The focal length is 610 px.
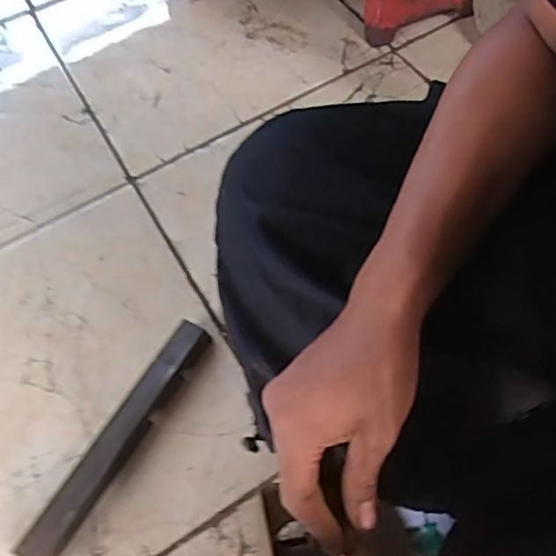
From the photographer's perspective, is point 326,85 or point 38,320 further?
point 326,85

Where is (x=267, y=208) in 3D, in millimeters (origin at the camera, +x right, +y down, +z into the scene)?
(-6, -49, 423)

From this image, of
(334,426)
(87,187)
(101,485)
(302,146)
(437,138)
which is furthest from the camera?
(87,187)

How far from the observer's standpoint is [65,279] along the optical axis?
0.705 meters

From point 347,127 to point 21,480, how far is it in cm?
44.8

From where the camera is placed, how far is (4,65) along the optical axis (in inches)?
36.19

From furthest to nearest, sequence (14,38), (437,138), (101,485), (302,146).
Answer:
(14,38) > (101,485) > (302,146) > (437,138)

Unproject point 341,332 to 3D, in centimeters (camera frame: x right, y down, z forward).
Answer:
(4.0, 3.3, 37.5)

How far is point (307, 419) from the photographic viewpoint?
0.358 metres

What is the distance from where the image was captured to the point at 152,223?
735 millimetres

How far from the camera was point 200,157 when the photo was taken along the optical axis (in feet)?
2.538

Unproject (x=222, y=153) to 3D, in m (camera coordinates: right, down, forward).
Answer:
(-0.069, -0.158, 0.771)

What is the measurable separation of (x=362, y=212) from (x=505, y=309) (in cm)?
13.3

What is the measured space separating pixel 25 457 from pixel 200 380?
0.175 m

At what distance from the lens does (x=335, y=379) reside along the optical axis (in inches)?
14.09

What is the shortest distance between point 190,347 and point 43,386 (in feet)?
0.507

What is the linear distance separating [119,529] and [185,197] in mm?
365

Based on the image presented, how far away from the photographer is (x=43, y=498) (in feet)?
1.975

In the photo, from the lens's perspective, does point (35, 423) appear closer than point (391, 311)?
No

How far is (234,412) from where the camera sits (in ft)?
2.017

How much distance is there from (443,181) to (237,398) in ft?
1.109

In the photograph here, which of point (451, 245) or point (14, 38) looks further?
point (14, 38)

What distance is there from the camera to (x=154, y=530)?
57.4 cm
